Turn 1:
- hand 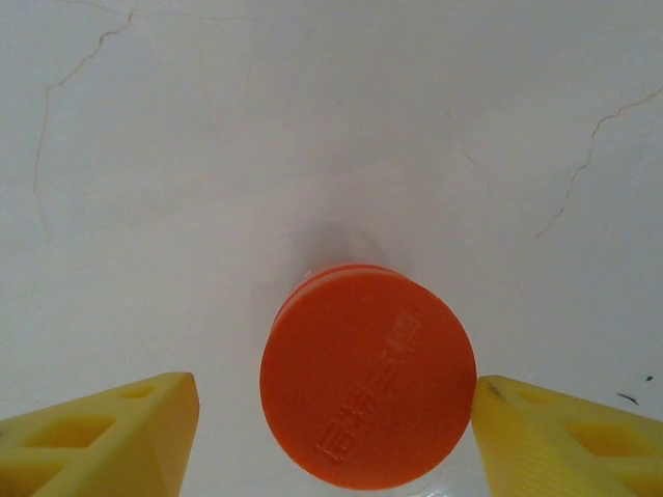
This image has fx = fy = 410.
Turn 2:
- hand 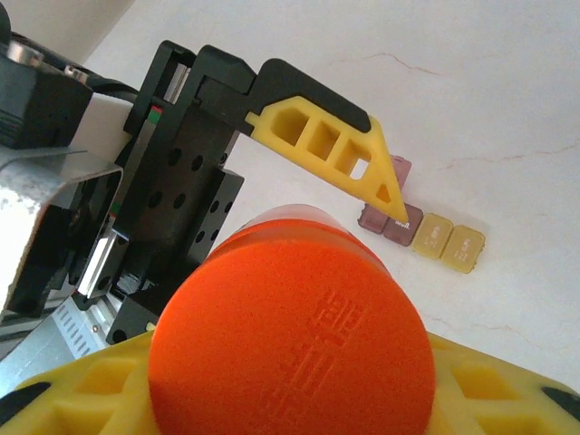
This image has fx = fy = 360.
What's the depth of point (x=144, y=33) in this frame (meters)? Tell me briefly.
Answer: Point (x=144, y=33) appears at a camera distance of 0.554 metres.
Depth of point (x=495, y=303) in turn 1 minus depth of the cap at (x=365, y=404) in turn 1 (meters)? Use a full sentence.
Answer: The depth of point (x=495, y=303) in turn 1 exceeds that of the cap at (x=365, y=404) in turn 1 by 0.107 metres.
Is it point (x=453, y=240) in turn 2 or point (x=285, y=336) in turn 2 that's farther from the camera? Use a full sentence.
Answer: For point (x=453, y=240) in turn 2 versus point (x=285, y=336) in turn 2, the deeper object is point (x=453, y=240) in turn 2.
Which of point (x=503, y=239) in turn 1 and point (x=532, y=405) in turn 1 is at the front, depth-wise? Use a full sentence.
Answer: Point (x=503, y=239) in turn 1 and point (x=532, y=405) in turn 1 differ in depth, and the closer of them is point (x=532, y=405) in turn 1.
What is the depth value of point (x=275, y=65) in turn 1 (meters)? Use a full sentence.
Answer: Judging by eye, point (x=275, y=65) in turn 1 is 0.198 metres from the camera.
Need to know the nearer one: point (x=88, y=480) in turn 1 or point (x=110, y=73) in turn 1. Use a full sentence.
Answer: In the comparison between point (x=88, y=480) in turn 1 and point (x=110, y=73) in turn 1, the closer to the camera is point (x=88, y=480) in turn 1.
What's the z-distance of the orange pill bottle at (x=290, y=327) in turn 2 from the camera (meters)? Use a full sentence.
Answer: The depth at the orange pill bottle at (x=290, y=327) in turn 2 is 0.061 metres.
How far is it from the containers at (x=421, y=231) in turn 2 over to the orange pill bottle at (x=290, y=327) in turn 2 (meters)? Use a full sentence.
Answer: The orange pill bottle at (x=290, y=327) in turn 2 lies at a distance from the containers at (x=421, y=231) in turn 2 of about 0.309 metres.
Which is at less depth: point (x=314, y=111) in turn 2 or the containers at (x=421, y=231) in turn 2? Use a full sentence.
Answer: Checking point (x=314, y=111) in turn 2 against the containers at (x=421, y=231) in turn 2, the one with less depth is point (x=314, y=111) in turn 2.
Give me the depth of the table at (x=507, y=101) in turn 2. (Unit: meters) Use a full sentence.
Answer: Measured from the camera, the table at (x=507, y=101) in turn 2 is 0.361 metres away.
